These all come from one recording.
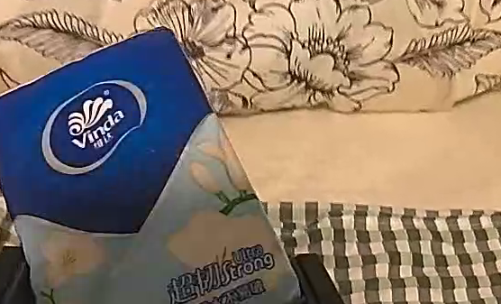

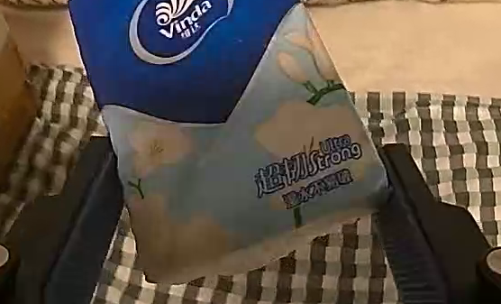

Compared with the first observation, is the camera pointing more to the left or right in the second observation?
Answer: left
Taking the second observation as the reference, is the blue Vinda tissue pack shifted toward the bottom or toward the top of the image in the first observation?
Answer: toward the bottom
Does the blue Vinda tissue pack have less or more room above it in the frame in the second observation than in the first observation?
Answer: less
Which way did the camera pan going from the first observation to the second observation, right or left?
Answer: left
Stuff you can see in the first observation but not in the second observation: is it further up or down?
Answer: up
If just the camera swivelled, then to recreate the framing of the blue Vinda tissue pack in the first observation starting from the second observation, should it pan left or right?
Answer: right
